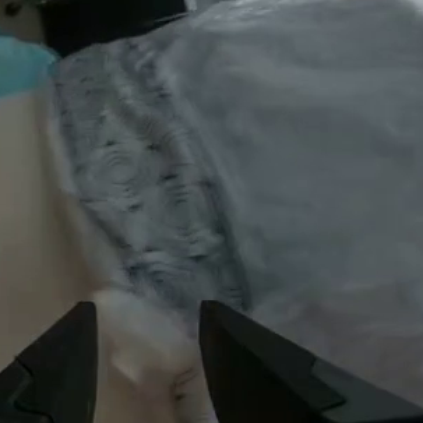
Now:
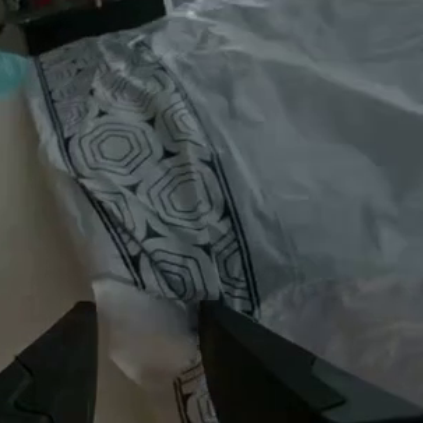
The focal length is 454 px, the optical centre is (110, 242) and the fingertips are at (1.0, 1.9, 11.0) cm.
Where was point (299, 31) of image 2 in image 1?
[297, 51]
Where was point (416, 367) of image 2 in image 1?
[394, 362]
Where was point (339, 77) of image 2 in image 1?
[331, 103]
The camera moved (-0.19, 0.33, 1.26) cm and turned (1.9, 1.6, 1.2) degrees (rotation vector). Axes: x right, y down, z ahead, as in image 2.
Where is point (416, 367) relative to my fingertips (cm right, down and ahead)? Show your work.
Match in image 1: (394, 362)
Lens distortion: small
Corrected for the turn = (394, 362) rotated by (-1.9, -1.6, -1.2) degrees = (382, 370)
Shift in x = 382 - 416 = -34 px
Pixels from centre = 382 - 110 = 272 px
Depth = (focal length * move right - pixels from centre * move ahead) / shift = (454 * (-0.19) - 272 * 1.26) / (-34) = (-86.26 - 342.72) / (-34) = -428.98 / (-34) = 12.6 cm
Right of the camera = (x - centre x) * depth / focal length = (416 - 110) * 12.6 / 454 = 8.5 cm
Down from the camera = (y - centre y) * depth / focal length = (367 - 242) * 12.6 / 454 = 3.5 cm
From the fingertips = (right, down, depth) - fingertips = (8.5, 3.5, 12.6) - (1.0, 1.9, 11.0) = (7.5, 1.6, 1.6) cm
Between the fingers? no
